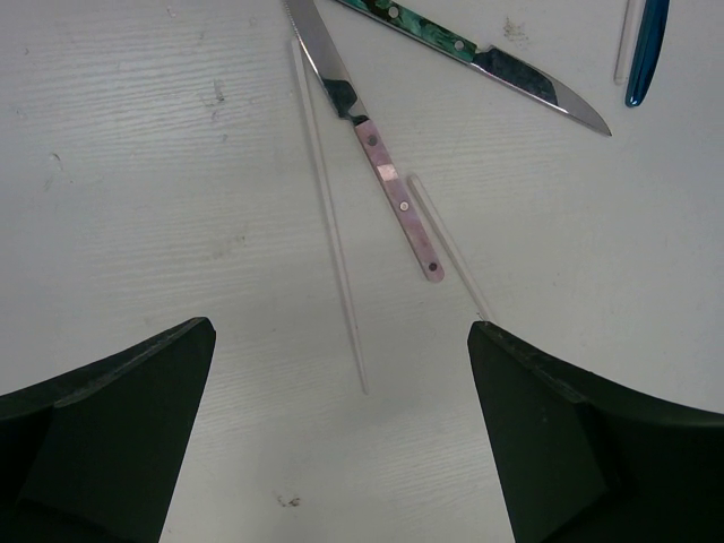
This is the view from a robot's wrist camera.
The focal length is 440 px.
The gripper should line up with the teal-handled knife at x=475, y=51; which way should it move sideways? Right
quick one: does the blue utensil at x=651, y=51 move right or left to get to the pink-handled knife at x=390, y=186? Left
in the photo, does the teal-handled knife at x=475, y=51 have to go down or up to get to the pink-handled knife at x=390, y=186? Down
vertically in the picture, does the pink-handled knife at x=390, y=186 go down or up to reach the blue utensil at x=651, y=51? Up
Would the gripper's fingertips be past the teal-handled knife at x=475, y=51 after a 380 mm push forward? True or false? True
